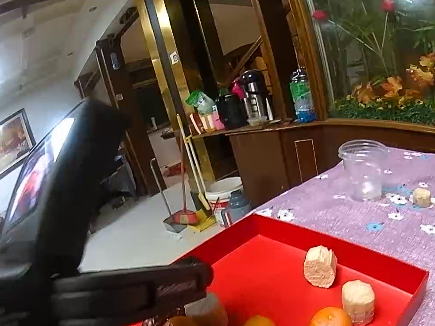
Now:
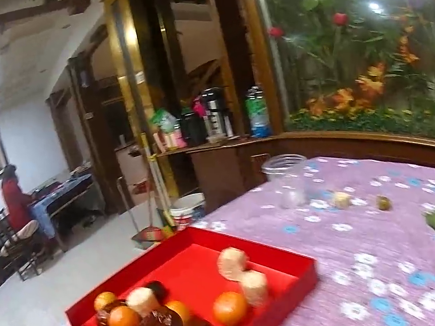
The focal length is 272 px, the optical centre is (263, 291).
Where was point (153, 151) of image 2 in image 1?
[188, 132]
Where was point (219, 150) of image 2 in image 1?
[259, 133]
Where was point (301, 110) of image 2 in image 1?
[347, 96]
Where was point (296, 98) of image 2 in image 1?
[342, 84]
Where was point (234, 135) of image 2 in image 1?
[275, 119]
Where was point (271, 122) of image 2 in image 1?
[315, 108]
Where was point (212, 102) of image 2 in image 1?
[251, 84]
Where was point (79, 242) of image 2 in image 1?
[107, 223]
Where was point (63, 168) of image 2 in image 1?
hidden
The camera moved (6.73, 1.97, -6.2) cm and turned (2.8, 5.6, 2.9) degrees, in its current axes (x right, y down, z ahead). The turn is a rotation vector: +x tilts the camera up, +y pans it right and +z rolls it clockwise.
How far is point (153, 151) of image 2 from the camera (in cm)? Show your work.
Match in image 1: (188, 132)
Lens distortion: too large to triangulate
Depth ≈ 184.2 cm
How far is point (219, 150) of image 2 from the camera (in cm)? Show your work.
Match in image 1: (259, 133)
Lens distortion: too large to triangulate
Depth ≈ 145.8 cm
